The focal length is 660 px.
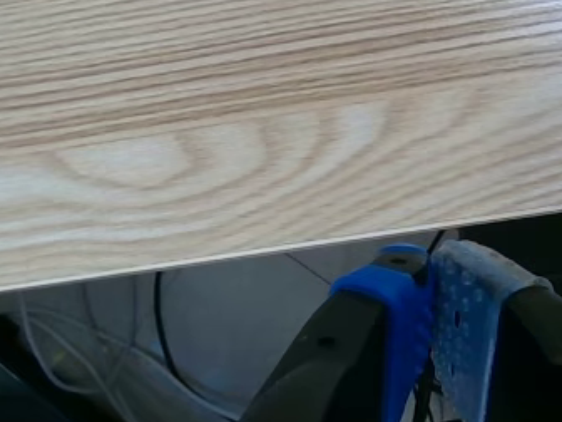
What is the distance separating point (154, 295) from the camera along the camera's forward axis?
960 mm

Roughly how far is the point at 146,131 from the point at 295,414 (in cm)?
12.3

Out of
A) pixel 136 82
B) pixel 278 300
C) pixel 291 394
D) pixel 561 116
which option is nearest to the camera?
pixel 291 394

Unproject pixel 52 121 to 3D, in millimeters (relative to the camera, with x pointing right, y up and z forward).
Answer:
(-60, 24, 188)

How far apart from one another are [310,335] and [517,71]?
106 millimetres

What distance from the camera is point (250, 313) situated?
93.2cm

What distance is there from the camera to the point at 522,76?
16.4cm

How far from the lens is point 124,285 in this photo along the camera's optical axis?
3.177 ft

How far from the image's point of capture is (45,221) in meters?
0.187

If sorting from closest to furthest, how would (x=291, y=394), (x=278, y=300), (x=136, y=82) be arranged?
(x=291, y=394), (x=136, y=82), (x=278, y=300)

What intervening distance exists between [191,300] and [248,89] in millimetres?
797

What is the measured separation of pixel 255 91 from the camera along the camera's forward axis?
178mm

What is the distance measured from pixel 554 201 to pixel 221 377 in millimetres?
825

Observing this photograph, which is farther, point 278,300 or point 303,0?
point 278,300

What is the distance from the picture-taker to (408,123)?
16.9 cm

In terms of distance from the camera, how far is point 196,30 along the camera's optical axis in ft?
0.597

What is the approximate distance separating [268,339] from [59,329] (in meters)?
0.301

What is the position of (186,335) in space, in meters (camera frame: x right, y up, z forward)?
(-0.131, -0.177, 0.949)

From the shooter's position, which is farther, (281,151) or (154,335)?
(154,335)

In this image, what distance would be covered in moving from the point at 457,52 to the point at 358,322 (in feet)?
0.324

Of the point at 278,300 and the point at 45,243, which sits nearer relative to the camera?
the point at 45,243

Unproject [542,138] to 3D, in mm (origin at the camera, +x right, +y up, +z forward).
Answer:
(67, 19, 161)

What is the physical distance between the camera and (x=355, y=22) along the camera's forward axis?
0.173 meters
